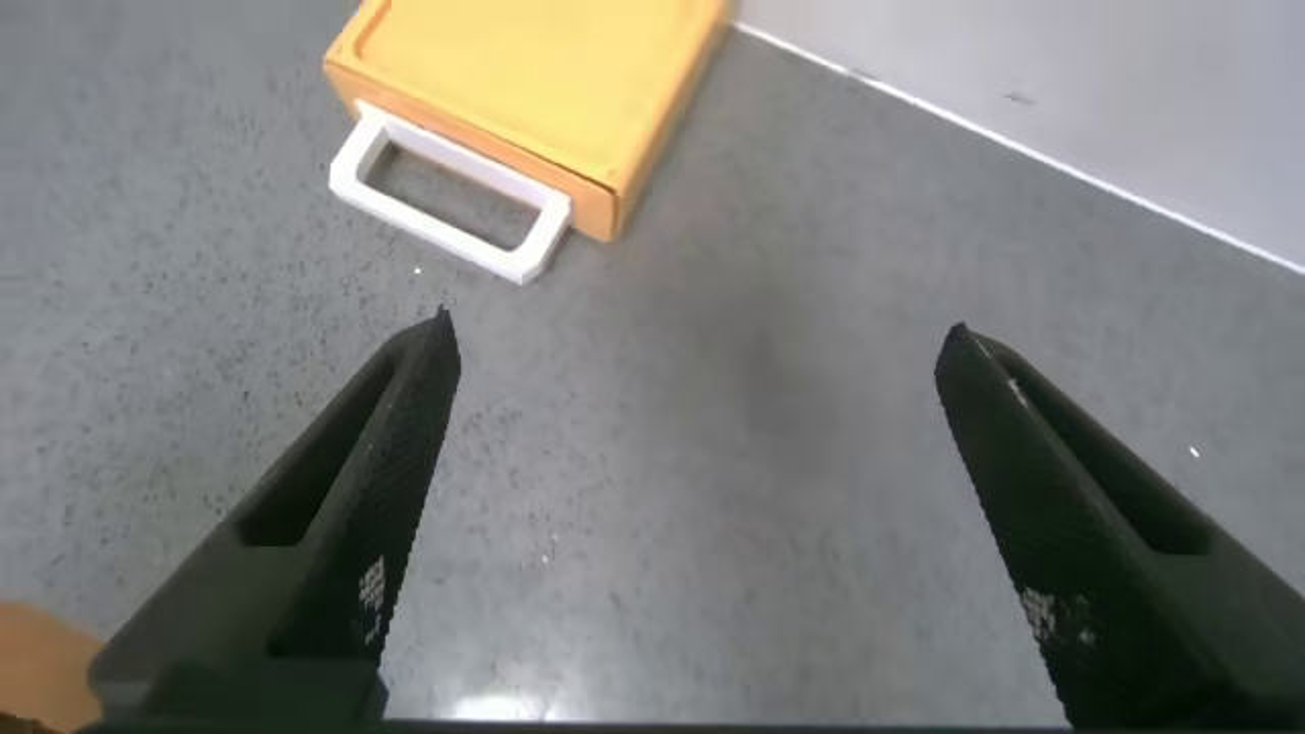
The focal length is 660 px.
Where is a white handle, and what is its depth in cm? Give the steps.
Position in the image: (518, 264)
Edges: (344, 147), (555, 244)
Span in pixels = sqrt((555 - 344)^2 + (244 - 147)^2) = 232 px
Actual span ≈ 14.7 cm
Distance = focal length * actual span / span in pixels = 660 * 14.7 / 232 = 41.8 cm
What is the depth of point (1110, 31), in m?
0.393
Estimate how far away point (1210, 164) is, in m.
0.438
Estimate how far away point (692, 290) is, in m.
0.447
